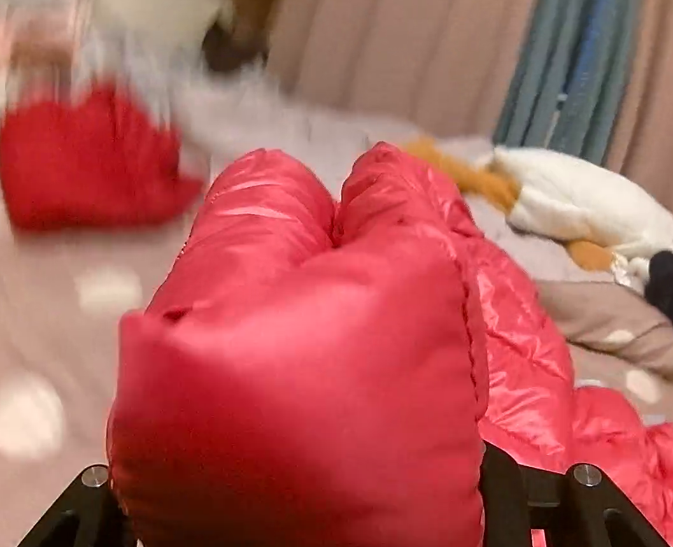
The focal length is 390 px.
**How much farther than pixel (x=618, y=324) is pixel (x=370, y=33) from the camera? I need it in millimeters. Digits only.**
831

**So how far away from us is pixel (x=141, y=225) in this picture? I need it in millimeters. Digits only.**
453

**camera to pixel (x=201, y=97) distance pls
I need it in millimeters. Digits only.**
830

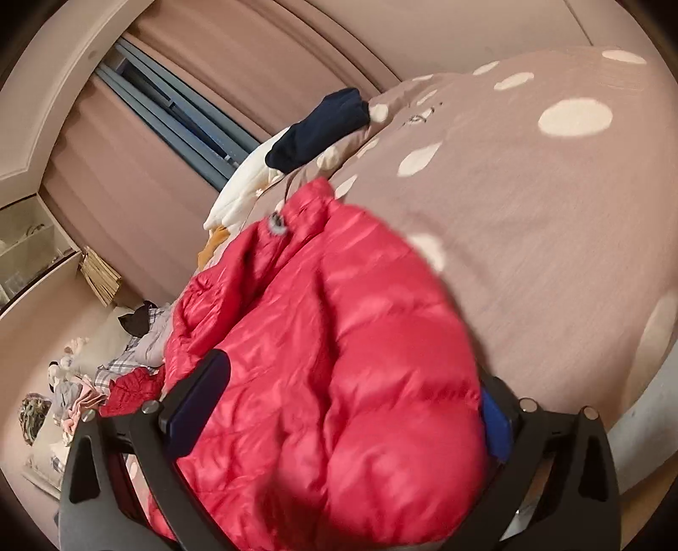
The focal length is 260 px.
**How much farther than pixel (x=548, y=282) is pixel (x=465, y=251) from the camera? I need it in millimeters. Digits only.**
59

**So how far away from us is pixel (x=368, y=193) in this picture? I need it in millimeters. Digits only.**
336

**camera to pixel (x=129, y=278) distance pls
I need it in millimeters. Digits only.**
1455

